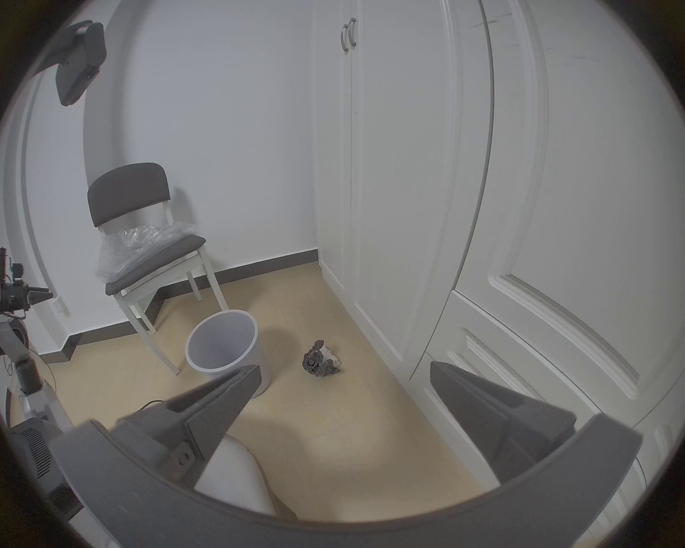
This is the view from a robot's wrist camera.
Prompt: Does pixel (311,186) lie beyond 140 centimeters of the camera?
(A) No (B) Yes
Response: (A)

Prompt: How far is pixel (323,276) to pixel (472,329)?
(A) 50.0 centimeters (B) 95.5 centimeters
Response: (B)

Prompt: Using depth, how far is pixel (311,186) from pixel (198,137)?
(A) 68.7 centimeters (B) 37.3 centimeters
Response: (A)

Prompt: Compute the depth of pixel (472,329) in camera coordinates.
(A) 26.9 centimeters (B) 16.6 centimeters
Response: (A)

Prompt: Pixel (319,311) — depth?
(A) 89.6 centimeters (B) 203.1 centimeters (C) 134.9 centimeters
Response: (A)

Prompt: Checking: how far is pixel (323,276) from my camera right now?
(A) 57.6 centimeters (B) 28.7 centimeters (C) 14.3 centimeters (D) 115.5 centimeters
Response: (D)

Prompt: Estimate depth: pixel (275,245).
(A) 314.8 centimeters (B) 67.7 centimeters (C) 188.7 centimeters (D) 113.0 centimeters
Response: (D)

